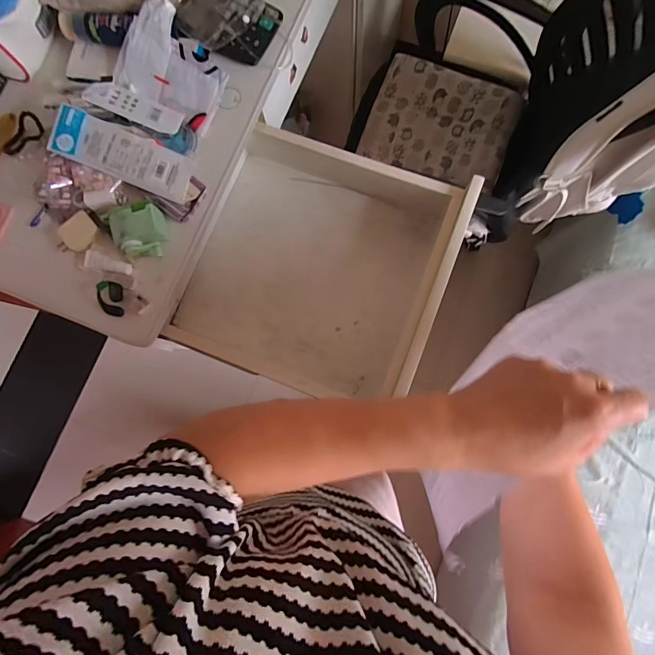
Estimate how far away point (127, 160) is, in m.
0.568
